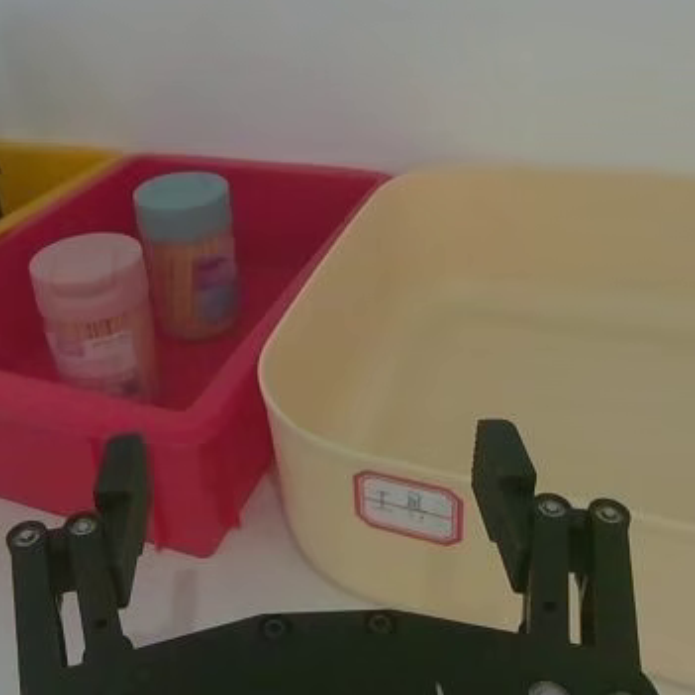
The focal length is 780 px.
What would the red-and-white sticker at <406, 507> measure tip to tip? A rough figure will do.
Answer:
Around 3 cm, longest side.
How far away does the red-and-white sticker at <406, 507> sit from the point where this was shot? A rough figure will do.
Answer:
23 cm.
